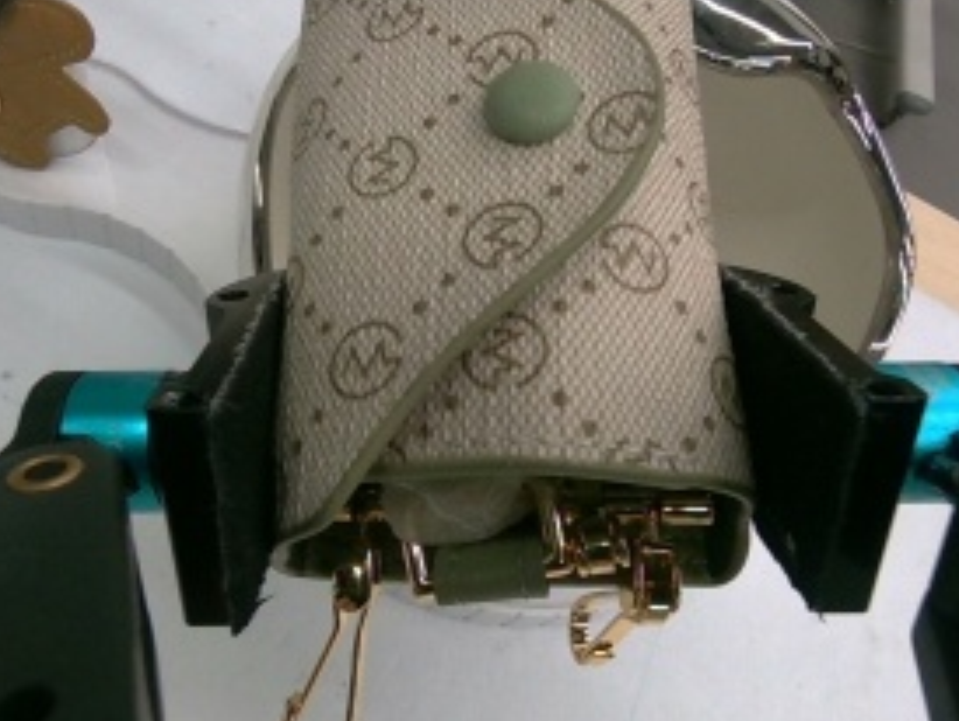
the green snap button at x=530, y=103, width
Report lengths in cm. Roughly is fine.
1

